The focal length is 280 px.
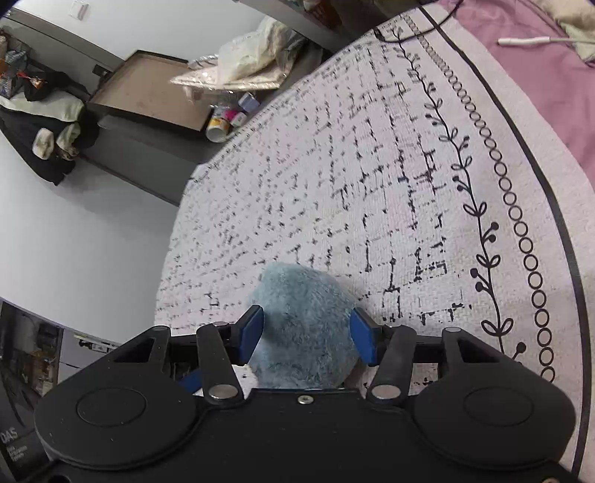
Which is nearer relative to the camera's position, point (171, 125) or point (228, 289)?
point (228, 289)

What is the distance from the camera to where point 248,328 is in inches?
4.53

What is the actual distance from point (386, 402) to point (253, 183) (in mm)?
382

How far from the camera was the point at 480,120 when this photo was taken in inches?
6.78

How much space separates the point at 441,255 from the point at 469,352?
0.311 ft

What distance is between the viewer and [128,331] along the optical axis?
1204 millimetres

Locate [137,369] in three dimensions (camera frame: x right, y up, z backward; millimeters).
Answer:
(-44, -32, -58)

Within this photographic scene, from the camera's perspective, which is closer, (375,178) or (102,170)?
(375,178)

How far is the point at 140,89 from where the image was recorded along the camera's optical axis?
2.181 feet

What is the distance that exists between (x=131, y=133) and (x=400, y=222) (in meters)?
0.801

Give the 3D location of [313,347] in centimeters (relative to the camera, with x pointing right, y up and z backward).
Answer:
(0.4, -5.5, -14.3)

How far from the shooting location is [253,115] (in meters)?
0.617

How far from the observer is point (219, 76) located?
0.599 m

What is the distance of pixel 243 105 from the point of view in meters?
0.630

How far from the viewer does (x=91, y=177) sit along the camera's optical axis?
121.0 centimetres

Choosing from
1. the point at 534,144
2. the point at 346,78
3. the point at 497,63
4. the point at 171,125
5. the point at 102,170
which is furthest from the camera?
the point at 102,170

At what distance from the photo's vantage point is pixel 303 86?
0.387m

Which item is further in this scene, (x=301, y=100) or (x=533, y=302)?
(x=301, y=100)

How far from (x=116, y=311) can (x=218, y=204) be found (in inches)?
46.15

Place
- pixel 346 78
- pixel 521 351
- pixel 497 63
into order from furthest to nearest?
1. pixel 346 78
2. pixel 497 63
3. pixel 521 351

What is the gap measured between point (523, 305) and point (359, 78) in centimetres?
30.2

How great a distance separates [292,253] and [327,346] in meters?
0.140

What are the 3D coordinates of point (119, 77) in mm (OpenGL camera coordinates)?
(-619, 563, -645)
